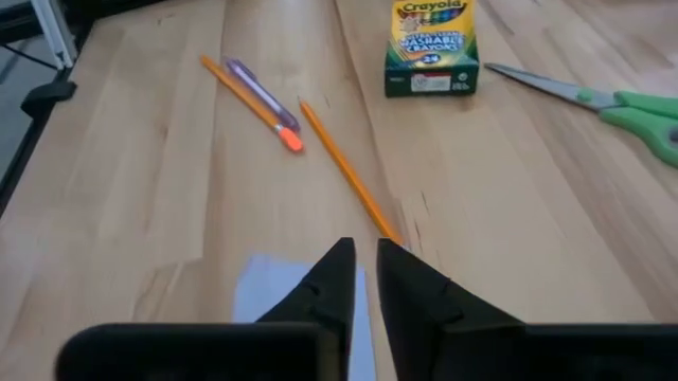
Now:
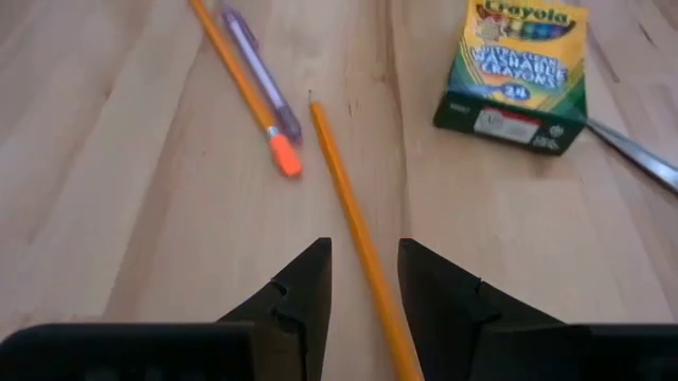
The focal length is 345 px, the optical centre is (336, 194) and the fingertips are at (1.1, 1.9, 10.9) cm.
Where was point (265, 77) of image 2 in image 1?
[266, 95]
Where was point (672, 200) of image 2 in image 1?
[557, 102]
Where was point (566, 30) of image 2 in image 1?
[461, 10]
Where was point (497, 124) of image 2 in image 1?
[424, 83]
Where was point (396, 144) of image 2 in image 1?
[363, 115]
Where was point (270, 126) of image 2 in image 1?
[276, 124]
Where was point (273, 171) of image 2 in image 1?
[286, 151]
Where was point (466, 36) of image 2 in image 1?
[393, 33]
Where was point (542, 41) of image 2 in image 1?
[446, 22]
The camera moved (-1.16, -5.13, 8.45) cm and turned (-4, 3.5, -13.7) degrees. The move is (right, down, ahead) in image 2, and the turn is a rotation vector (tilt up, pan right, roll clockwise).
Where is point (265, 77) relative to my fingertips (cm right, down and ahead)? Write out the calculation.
In image 1: (266, 95)
Lens distortion: small
Without the rotation = (266, 95) rotated by (4, -3.5, 13.7) degrees = (271, 50)
Parallax in y = 50 − 77 = -27 px
Pixels from centre = 50 − 194 = -144 px
Depth = (focal length × move down − pixels from centre × move ahead) ÷ parallax = (345 × (-5.13) − (-144) × 8.45) ÷ (-27) = (-1769.85 − (-1216.8)) ÷ (-27) = -553.05 ÷ (-27) = 20.5 cm
Right of the camera = (x − centre x) × depth ÷ focal length = (265 − 336) × 20.5 ÷ 345 = -4.2 cm
Down from the camera = (y − centre y) × depth ÷ focal length = (77 − 194) × 20.5 ÷ 345 = -7.0 cm
Offset = (right, down, depth) − fingertips = (-4.2, -7.0, 20.5) − (1.1, 1.9, 10.9) = (-5.3, -8.9, 9.6) cm
Would closing now pinch that exact spot? no
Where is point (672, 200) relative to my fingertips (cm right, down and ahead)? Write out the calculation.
In image 1: (557, 102)
Lens distortion: small
Without the rotation = (557, 102) rotated by (4, -3.5, 13.7) degrees = (549, 132)
Parallax in x = 549 − 672 = -123 px
Pixels from centre = 549 − 336 = 213 px
Depth = (focal length × move right − pixels from centre × move ahead) ÷ parallax = (345 × (-1.16) − 213 × 8.45) ÷ (-123) = (-400.2 − 1799.85) ÷ (-123) = -2200.05 ÷ (-123) = 17.9 cm
Right of the camera ≈ 17.6 cm
Down from the camera ≈ 0.3 cm
Offset = (right, down, depth) − fingertips = (17.6, 0.3, 17.9) − (1.1, 1.9, 10.9) = (16.5, -1.6, 7.0) cm
Would closing now pinch that exact spot? no
